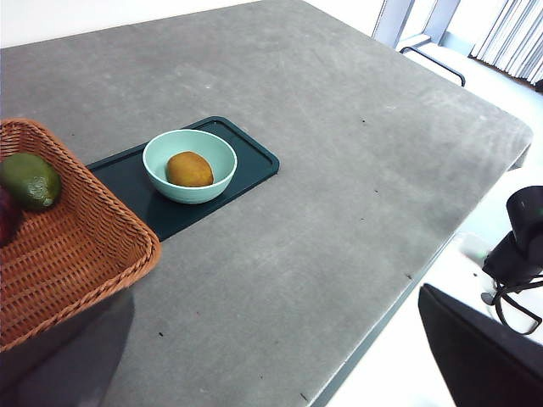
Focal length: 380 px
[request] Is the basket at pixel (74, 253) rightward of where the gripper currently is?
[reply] no
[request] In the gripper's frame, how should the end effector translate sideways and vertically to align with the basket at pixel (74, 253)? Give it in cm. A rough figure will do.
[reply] 23 to the left, then 13 down
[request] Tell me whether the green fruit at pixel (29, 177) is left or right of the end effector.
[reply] left
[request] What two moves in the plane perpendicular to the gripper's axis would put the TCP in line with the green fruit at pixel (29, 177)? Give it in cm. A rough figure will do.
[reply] 28 to the left, then 5 down
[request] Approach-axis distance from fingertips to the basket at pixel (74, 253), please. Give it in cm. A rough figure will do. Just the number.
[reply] 28
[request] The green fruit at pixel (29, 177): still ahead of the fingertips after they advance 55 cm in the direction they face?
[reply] no
